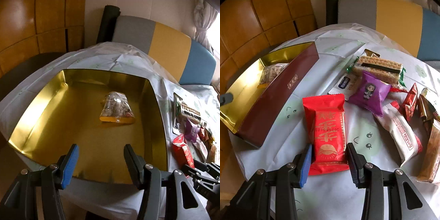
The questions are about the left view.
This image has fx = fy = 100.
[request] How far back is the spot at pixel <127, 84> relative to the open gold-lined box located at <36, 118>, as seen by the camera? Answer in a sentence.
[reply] The spot at pixel <127, 84> is farther from the camera than the open gold-lined box located at <36, 118> by 108 millimetres.
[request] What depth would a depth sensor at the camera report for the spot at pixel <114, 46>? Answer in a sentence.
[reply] The estimated depth of the spot at pixel <114, 46> from the camera is 768 millimetres.
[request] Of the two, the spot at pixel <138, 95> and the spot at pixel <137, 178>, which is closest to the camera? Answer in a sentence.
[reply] Checking the spot at pixel <138, 95> against the spot at pixel <137, 178>, the one with less depth is the spot at pixel <137, 178>.
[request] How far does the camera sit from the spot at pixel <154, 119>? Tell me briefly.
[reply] The spot at pixel <154, 119> sits 219 millimetres from the camera.
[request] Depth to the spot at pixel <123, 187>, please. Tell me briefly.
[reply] The depth of the spot at pixel <123, 187> is 142 millimetres.
